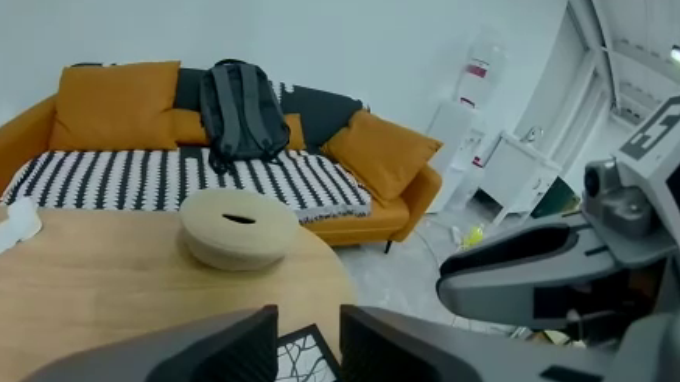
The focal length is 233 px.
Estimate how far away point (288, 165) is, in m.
0.97
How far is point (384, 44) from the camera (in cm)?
114.0
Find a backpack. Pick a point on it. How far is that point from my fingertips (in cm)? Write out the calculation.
Where the fingertips would meet: pixel (323, 298), depth: about 11.0 cm
Backpack: pixel (242, 109), depth: about 91.3 cm
Ahead = object depth - fingertip depth = 91.3 - 11.0 = 80.3 cm
Right of the fingertips: about -27.7 cm
Down from the fingertips: about -39.0 cm
Straight-line distance = sqrt(ahead^2 + right^2 + down^2) = sqrt(80.3^2 + (-27.7)^2 + (-39.0)^2) = 93.5 cm
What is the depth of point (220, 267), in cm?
40.8
